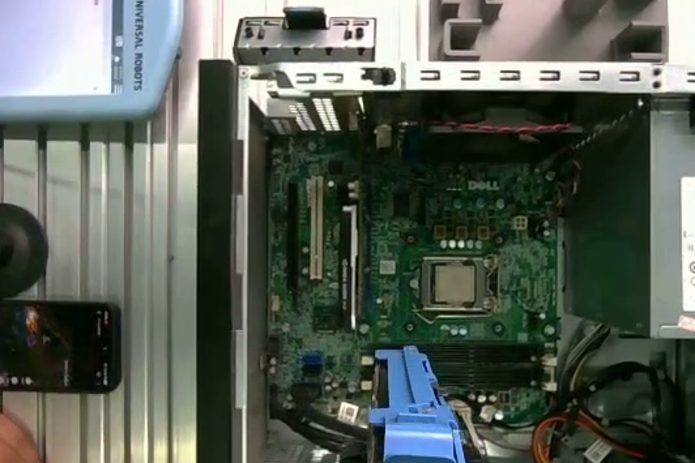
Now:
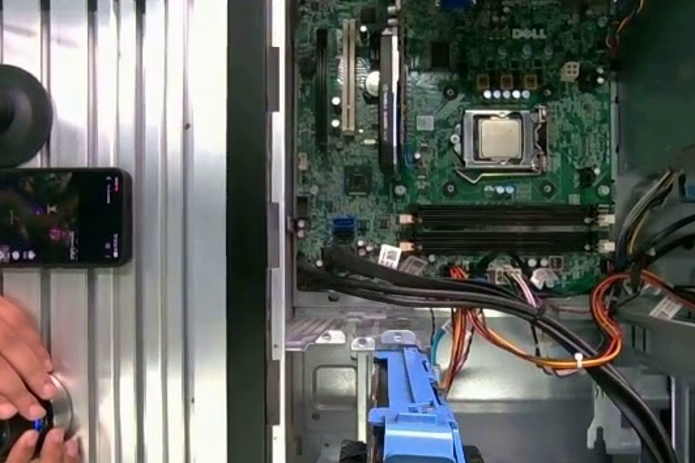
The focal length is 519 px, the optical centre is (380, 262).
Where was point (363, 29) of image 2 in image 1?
[330, 184]
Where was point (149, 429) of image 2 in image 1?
out of view
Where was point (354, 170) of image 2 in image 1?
[322, 310]
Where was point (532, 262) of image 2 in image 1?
[482, 398]
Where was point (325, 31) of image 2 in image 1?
[296, 184]
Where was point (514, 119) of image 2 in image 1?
[467, 266]
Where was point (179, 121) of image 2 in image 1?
[164, 259]
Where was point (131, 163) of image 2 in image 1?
[120, 297]
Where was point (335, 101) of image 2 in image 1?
[304, 248]
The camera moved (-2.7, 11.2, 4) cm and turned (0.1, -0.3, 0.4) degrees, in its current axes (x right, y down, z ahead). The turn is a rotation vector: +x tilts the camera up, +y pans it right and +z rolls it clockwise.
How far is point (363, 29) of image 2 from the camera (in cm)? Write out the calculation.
Same point in image 1: (330, 184)
Lens distortion: small
With the camera's turn undone = (330, 184) rotated by (-0.1, 0.3, -0.4) degrees = (332, 185)
Parallax in y = 185 - 29 = 156 px
Pixels from centre = 185 - 262 = -77 px
Depth = (focal length × move down - pixels from centre × move ahead) / parallax = (519 × 11.2 - (-77) × 4) / 156 = (5812.8 - (-308)) / 156 = 6120.8 / 156 = 39.2 cm
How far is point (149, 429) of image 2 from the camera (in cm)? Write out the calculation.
Same point in image 1: out of view, so can't triangulate
Depth by eye ≈ 41.9 cm
